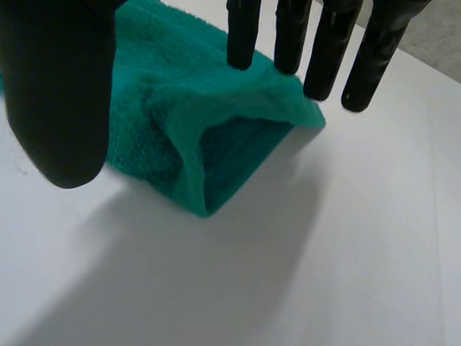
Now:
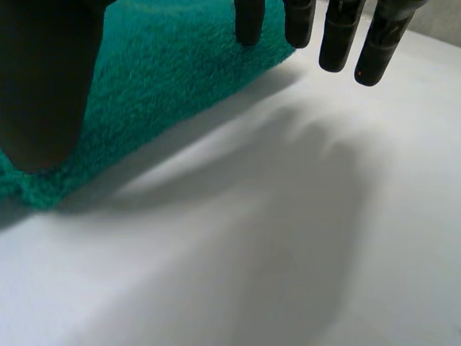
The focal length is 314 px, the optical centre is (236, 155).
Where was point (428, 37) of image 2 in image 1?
out of view
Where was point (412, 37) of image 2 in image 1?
out of view
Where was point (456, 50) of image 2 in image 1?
out of view
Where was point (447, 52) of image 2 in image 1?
out of view
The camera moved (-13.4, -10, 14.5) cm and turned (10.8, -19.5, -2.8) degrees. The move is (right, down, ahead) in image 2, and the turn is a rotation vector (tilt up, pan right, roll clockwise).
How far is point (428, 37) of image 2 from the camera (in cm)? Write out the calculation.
Same point in image 1: out of view, so can't triangulate
Depth by eye ≈ 50.5 cm
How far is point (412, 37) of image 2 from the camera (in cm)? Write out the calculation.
Same point in image 1: out of view, so can't triangulate
Depth by eye ≈ 49.0 cm
